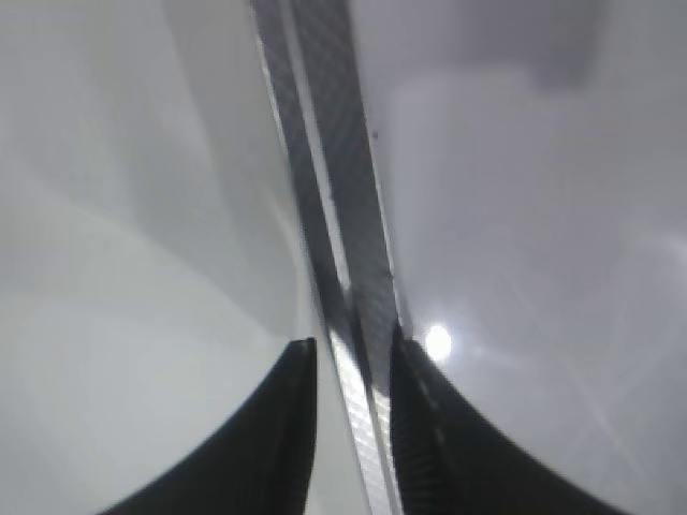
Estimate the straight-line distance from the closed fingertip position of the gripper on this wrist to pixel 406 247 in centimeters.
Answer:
4.2

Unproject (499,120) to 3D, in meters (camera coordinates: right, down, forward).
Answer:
(0.038, -0.029, 0.129)

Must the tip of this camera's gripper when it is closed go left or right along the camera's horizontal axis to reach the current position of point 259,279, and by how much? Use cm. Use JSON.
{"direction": "left", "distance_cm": 2.7}

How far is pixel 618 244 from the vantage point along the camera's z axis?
14.7 centimetres

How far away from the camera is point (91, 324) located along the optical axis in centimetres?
16.2

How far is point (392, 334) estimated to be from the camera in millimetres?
153

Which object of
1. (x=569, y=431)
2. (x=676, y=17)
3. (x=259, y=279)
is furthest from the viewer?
(x=569, y=431)

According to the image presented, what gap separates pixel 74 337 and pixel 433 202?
116 mm

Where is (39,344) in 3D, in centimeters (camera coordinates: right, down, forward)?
(-9.3, 3.2, 16.4)

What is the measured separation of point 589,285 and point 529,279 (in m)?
0.018

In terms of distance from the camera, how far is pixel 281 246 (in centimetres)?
14.6

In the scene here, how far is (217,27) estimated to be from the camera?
0.398 feet

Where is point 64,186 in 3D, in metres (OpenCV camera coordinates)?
(-0.074, -0.014, 0.141)

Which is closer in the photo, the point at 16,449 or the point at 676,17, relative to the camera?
the point at 676,17

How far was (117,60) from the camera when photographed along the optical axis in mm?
127

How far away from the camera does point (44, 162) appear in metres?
0.138

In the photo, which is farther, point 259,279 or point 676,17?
point 259,279

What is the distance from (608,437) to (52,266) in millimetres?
196

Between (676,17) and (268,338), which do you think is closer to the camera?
(676,17)

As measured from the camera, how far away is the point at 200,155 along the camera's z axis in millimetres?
136

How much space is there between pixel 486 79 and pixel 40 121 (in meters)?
0.110

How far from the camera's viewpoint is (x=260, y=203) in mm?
141

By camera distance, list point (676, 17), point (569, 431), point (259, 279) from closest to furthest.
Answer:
point (676, 17)
point (259, 279)
point (569, 431)

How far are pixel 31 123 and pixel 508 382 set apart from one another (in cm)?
16.1

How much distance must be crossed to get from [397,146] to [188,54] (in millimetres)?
54

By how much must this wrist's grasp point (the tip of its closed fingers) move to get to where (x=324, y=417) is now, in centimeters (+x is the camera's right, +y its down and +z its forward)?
(-0.9, 2.2, 5.0)

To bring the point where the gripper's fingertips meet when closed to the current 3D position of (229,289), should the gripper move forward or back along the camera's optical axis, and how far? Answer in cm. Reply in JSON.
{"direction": "forward", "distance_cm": 3.5}
